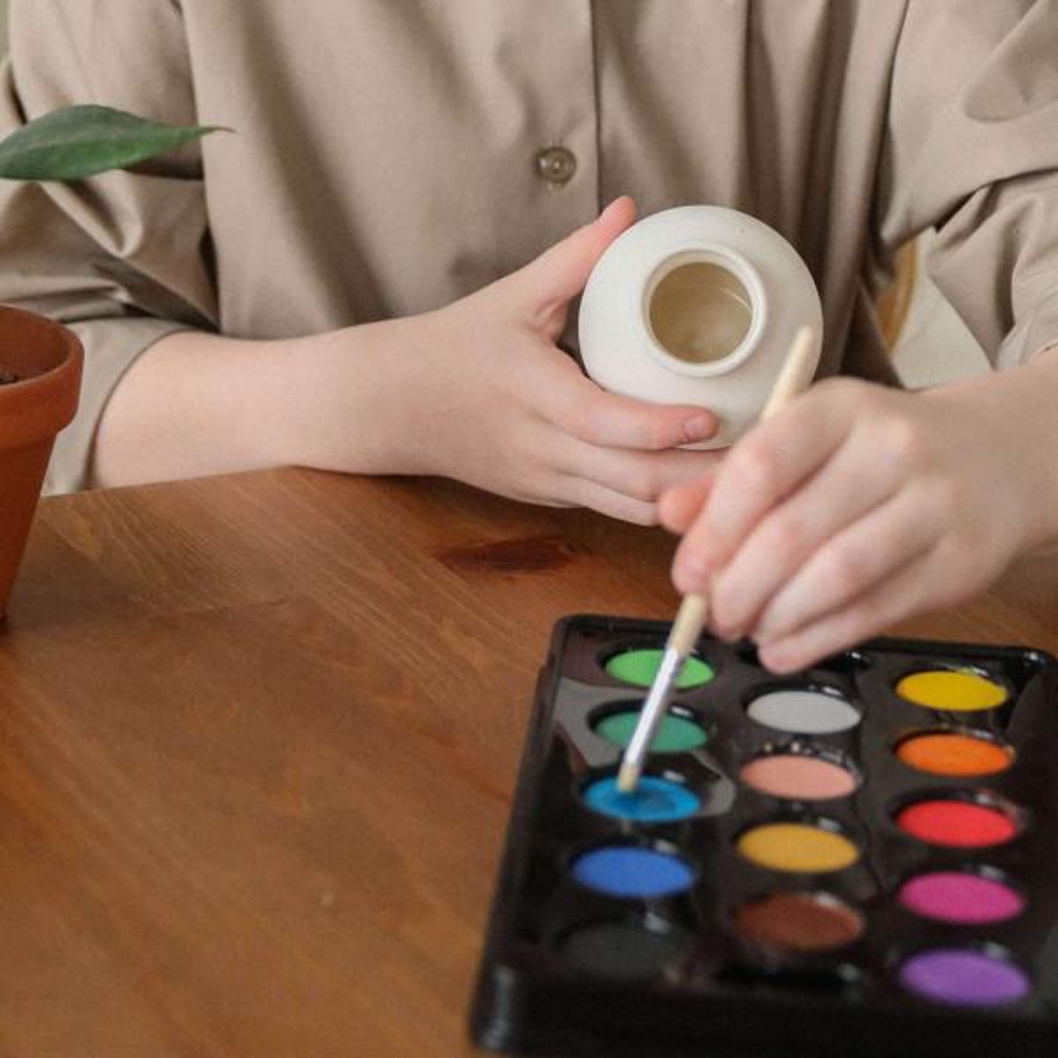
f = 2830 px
<question>Width of the white ceramic vase please. Round it. Use a full sentence.</question>
<answer>The estimated width of the white ceramic vase is 0.08 m.</answer>
<question>Distance of the white ceramic vase from the lens? Round it. Use a full sentence.</question>
<answer>The distance between the lens and the white ceramic vase is 0.97 m.</answer>
<question>Tell me how far into the scene the paintbrush sits, measured from the camera. Round it. Use a full sentence.</question>
<answer>The distance from the camera to the paintbrush comes out to 0.82 m.</answer>
